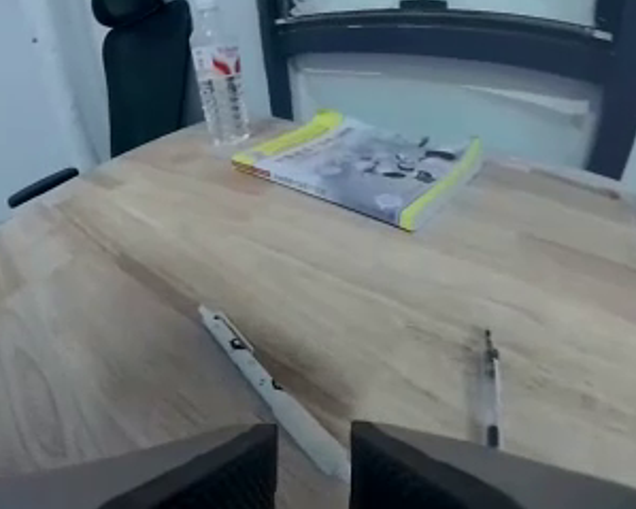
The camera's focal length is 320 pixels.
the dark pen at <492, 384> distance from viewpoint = 0.15 m
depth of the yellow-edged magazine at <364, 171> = 0.34 m
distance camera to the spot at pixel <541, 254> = 0.24 m
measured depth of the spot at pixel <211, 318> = 0.20 m
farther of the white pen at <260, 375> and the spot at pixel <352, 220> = The spot at pixel <352, 220>
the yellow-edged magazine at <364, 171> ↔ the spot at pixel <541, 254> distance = 0.19 m
